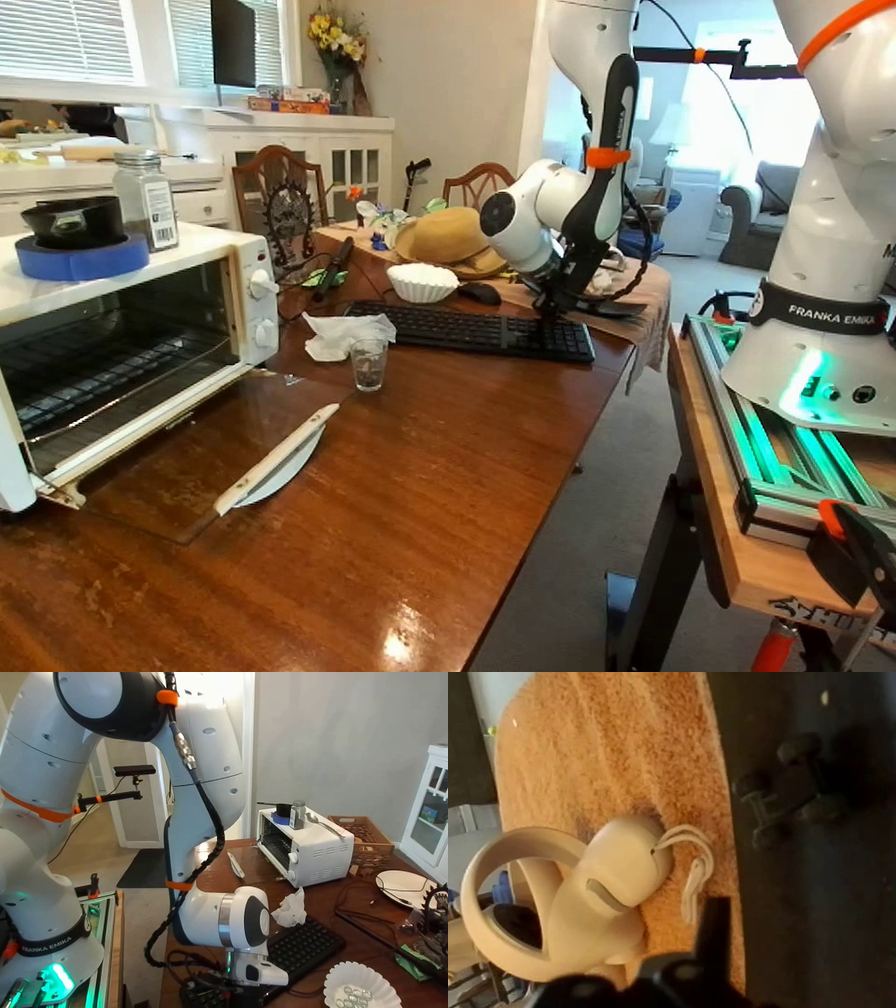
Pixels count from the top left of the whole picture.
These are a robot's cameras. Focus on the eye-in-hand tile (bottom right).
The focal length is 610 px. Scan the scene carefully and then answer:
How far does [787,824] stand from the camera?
0.199 meters

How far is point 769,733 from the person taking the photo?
20.0 centimetres

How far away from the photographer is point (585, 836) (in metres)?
0.433

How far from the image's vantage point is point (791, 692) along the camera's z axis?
0.189 m

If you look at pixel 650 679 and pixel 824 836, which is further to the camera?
pixel 650 679

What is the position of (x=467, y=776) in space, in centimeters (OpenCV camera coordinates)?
(-139.0, -43.5, 444.1)

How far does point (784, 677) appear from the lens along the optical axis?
0.619 feet

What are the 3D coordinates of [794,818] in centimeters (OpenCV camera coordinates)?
(4.0, -0.7, 19.5)

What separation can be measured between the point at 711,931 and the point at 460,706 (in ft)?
15.150

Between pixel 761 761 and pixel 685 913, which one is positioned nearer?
pixel 761 761

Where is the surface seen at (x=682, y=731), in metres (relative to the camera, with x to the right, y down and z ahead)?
(0.005, -0.048, 0.273)

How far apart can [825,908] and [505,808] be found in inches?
18.96

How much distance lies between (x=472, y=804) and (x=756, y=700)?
451.7cm

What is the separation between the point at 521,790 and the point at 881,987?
0.431 m

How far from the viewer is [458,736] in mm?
4420

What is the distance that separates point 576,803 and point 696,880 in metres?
0.191

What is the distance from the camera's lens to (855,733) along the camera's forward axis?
0.562 ft

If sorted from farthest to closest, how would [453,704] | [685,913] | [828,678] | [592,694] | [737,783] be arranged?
[453,704]
[592,694]
[685,913]
[737,783]
[828,678]

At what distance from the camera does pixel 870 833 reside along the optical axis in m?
0.175

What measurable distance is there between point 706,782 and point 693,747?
0.64 inches

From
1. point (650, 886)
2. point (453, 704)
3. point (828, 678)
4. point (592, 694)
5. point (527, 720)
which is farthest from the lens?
point (453, 704)

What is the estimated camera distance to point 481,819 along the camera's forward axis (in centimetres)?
468.0

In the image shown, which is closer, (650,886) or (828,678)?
(828,678)
